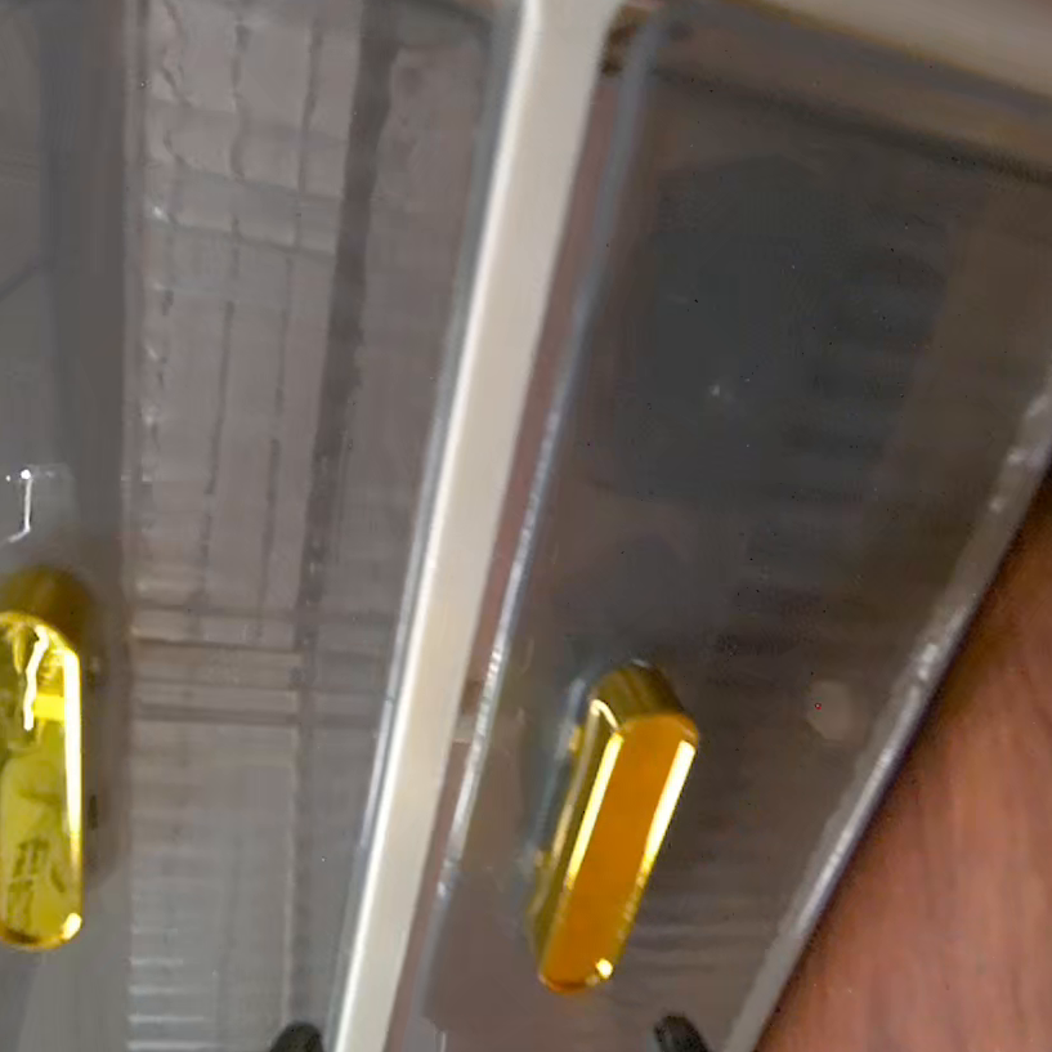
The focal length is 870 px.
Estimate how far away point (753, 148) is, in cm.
9.0
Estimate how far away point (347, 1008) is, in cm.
13.7
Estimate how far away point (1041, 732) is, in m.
0.120
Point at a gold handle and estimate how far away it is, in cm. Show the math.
Pixel: (631, 751)
Endpoints: (561, 813), (658, 849)
Apparent span = √((658 − 561)² + (849 − 813)²) = 103 px
True span ≈ 1.4 cm
Distance = focal length × true span ÷ apparent span = 870 × 1.4 ÷ 103 = 11.8 cm
